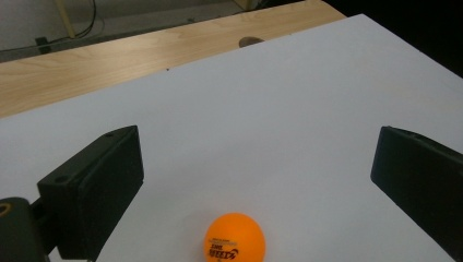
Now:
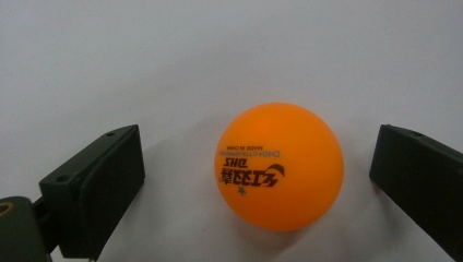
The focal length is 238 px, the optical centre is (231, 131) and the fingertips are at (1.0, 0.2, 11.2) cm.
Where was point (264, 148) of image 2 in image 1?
[230, 241]
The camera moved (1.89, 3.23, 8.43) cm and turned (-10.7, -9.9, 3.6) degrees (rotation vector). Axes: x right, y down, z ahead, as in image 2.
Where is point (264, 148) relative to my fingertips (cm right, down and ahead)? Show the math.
Match in image 1: (230, 241)
Lens distortion: small
Without the rotation = (230, 241) rotated by (10.7, 9.9, -3.6) degrees = (276, 191)
Disparity in y = 191 - 148 = 43 px
Pixels from centre = 191 - 131 = 60 px
Depth = (focal length · move down - pixels from centre · move ahead) / disparity = (238 · 3.23 - 60 · 8.43) / 43 = (768.74 - 505.8) / 43 = 262.94 / 43 = 6.1 cm
Right of the camera = (x - centre x) · depth / focal length = (264 - 231) · 6.1 / 238 = 0.8 cm
Down from the camera = (y - centre y) · depth / focal length = (148 - 131) · 6.1 / 238 = 0.4 cm
Offset = (right, down, depth) - fingertips = (0.8, 0.4, 6.1) - (1.0, 0.2, 11.2) = (-0.2, 0.2, -5.1) cm
Between the fingers? maybe
